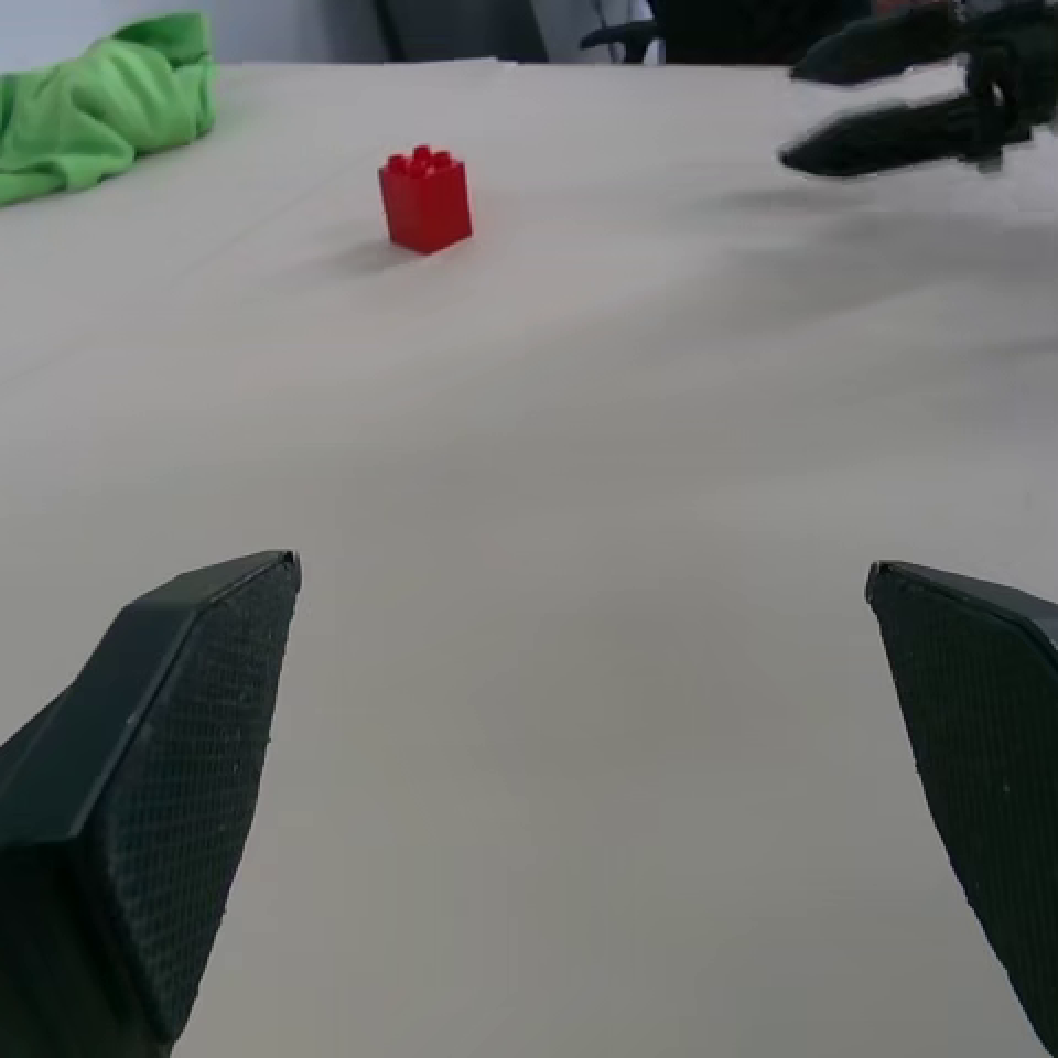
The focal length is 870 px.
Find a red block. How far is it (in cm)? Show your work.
Pixel: (424, 186)
Edges: (417, 149), (434, 249)
Size in the image = sqrt((434 - 417)^2 + (249 - 149)^2) = 101 px
Physical size: about 5.1 cm
Distance from the camera = focal length * physical size / size in the image = 870 * 5.1 / 101 = 43.9 cm
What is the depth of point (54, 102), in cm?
57.2
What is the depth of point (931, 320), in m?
0.333
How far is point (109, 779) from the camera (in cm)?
5.9
